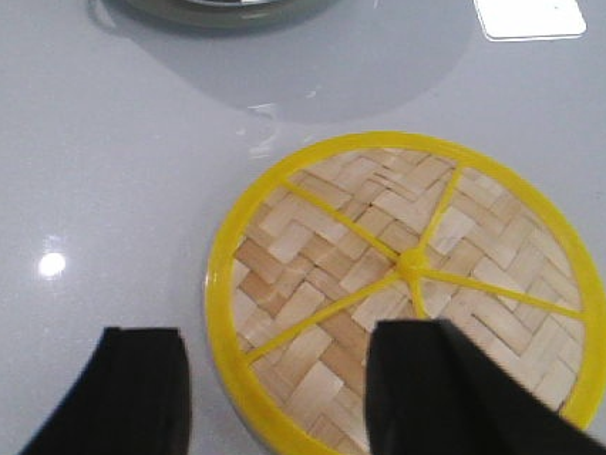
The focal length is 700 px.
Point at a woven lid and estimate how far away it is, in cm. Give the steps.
Pixel: (370, 229)
Endpoints: (219, 367), (578, 239)
Size in pixels = √((578 - 219)² + (367 - 239)²) = 381 px
True size ≈ 22.0 cm
Depth = focal length × true size / size in pixels = 700 × 22.0 / 381 = 40.4 cm
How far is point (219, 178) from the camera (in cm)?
45.6
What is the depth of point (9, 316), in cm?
40.1
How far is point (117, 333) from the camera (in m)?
0.103
